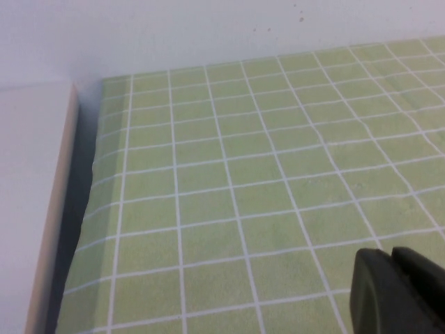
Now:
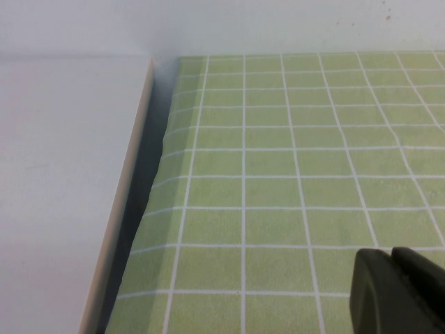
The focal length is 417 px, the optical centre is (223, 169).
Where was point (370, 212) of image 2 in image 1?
[301, 212]
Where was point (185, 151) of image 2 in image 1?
[115, 176]
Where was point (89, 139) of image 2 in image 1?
[12, 177]
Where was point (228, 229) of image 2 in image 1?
[164, 252]
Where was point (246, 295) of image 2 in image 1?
[187, 318]
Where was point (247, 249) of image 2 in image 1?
[185, 269]
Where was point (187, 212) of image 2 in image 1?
[121, 240]
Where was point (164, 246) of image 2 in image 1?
[99, 280]
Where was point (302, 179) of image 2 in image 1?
[234, 189]
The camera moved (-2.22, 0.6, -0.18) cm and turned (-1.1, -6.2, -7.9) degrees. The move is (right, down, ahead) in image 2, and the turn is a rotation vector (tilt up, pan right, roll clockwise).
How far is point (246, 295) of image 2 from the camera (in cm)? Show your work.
Same point in image 1: (187, 318)
Lens distortion: small
With the camera's turn undone = (187, 318) rotated by (1.1, 6.2, 7.9) degrees = (213, 305)
Disparity in x = 213 - 246 = -33 px
Pixels from centre = 213 - 223 = -10 px
Depth = (focal length * move right - pixels from centre * move ahead) / disparity = (417 * (-2.22) - (-10) * (-0.18)) / (-33) = (-925.74 - 1.8) / (-33) = -927.54 / (-33) = 28.1 cm
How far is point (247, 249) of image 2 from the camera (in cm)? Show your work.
Same point in image 1: (185, 269)
Lens distortion: small
With the camera's turn undone = (185, 269) rotated by (1.1, 6.2, 7.9) degrees = (217, 257)
Disparity in x = 217 - 247 = -30 px
Pixels from centre = 217 - 223 = -6 px
Depth = (focal length * move right - pixels from centre * move ahead) / disparity = (417 * (-2.22) - (-6) * (-0.18)) / (-30) = (-925.74 - 1.08) / (-30) = -926.82 / (-30) = 30.9 cm
